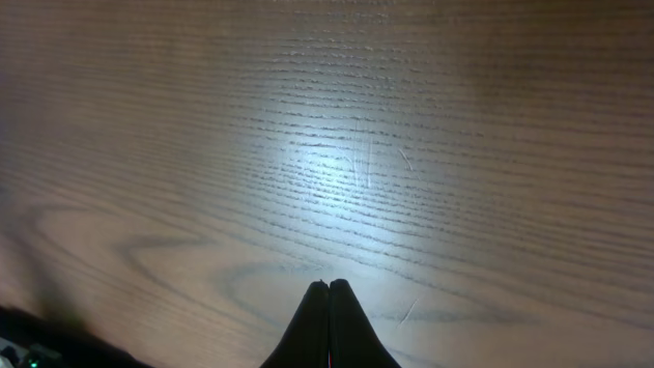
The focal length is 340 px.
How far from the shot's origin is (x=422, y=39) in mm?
136

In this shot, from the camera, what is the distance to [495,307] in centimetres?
18.2

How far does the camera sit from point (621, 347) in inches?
6.66

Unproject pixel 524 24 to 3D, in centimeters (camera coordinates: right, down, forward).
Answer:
(7.3, -5.9, 12.3)

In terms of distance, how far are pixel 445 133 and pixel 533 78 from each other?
1.52 inches

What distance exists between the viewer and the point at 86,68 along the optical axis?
0.653 ft

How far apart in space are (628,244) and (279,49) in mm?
177

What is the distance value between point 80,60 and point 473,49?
8.52 inches

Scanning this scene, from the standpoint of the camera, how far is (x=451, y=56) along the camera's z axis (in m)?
0.14

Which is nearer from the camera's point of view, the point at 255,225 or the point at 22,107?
the point at 255,225

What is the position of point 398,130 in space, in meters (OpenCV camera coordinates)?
(0.033, -0.025, 0.155)

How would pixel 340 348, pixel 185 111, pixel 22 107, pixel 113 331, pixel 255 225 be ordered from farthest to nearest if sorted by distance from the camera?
pixel 113 331 > pixel 22 107 > pixel 255 225 > pixel 185 111 > pixel 340 348

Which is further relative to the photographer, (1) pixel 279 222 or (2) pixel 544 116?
(1) pixel 279 222

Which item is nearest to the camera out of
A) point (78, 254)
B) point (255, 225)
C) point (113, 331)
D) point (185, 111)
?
point (185, 111)

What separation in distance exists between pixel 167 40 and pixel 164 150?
0.07 metres

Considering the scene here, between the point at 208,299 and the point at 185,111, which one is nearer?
the point at 185,111

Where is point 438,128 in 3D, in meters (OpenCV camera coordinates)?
(0.050, -0.025, 0.149)

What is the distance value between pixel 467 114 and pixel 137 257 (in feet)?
0.86

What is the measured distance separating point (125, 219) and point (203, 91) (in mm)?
135

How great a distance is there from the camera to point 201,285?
0.846ft

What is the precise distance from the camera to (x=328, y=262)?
0.20 m

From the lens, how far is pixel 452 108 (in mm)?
144

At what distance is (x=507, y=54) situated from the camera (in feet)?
0.42
